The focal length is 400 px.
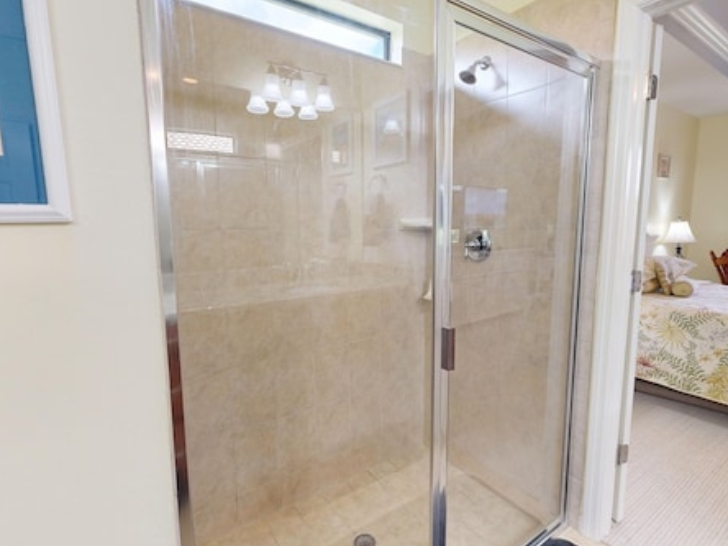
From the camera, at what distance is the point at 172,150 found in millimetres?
1358

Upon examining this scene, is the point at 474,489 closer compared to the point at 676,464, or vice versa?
the point at 474,489

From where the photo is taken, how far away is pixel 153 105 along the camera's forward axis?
603 millimetres

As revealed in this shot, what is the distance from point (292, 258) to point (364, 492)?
1093 mm

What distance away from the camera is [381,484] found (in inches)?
72.4

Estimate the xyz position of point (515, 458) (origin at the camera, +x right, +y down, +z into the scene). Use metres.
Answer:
(0.64, 0.78, 1.67)

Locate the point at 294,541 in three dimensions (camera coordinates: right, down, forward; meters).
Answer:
(-0.26, 1.03, 1.59)

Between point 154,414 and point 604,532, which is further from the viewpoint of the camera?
point 604,532

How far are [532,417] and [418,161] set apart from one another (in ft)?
3.78

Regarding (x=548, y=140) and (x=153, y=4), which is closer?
(x=153, y=4)

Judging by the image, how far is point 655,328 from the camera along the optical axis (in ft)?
8.30

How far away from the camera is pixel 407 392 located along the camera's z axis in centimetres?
189

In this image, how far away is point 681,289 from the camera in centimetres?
276

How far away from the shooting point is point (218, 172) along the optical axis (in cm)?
147

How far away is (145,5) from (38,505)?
0.71 meters

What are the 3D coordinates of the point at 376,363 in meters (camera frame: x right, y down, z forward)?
(0.06, 0.41, 1.86)

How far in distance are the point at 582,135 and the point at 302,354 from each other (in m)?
1.38

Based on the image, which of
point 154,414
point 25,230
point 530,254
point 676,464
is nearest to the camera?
point 25,230

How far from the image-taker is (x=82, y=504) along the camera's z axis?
620 mm

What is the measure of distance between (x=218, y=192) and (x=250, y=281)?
346 mm

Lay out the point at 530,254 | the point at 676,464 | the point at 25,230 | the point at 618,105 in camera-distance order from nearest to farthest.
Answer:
the point at 25,230, the point at 618,105, the point at 530,254, the point at 676,464

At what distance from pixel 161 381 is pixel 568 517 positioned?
5.63 feet

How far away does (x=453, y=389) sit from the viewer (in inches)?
56.9
